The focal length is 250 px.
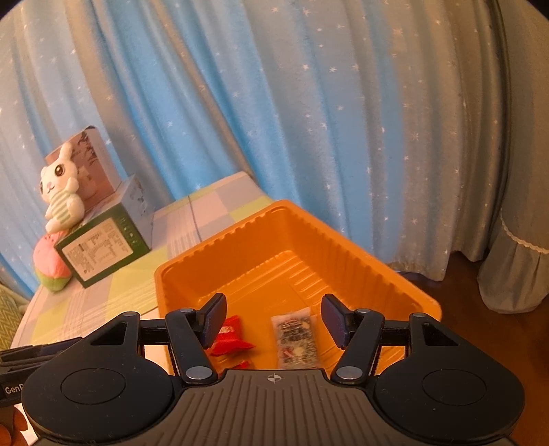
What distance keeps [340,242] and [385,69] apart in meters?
0.696

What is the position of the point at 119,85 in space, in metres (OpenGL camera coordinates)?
(-0.431, 0.427, -0.538)

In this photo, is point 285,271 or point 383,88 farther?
point 383,88

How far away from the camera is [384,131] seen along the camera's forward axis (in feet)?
2.473

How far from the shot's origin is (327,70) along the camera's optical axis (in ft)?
2.032

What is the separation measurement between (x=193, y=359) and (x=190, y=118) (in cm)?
78.2

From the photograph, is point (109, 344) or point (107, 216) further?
point (107, 216)

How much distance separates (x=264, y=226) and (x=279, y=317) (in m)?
0.144

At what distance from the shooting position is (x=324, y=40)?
1.867 ft

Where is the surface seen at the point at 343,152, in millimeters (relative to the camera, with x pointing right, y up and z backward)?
(227, 271, -777)

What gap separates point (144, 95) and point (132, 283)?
0.548m

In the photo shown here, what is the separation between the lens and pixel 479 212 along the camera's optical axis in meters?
0.893

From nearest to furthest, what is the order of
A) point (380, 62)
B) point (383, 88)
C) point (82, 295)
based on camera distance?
point (82, 295), point (380, 62), point (383, 88)

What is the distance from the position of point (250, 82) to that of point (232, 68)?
70mm

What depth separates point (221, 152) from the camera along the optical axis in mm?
732

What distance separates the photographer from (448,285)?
103.1 cm

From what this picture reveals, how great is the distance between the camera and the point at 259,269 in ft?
1.217

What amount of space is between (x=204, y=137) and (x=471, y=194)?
1.119 metres

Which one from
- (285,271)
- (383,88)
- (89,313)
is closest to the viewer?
(285,271)

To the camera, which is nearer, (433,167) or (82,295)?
(82,295)

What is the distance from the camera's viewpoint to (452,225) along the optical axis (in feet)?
2.829

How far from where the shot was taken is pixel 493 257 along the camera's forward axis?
0.835 m

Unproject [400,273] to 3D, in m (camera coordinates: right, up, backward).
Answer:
(0.635, -0.179, -1.164)
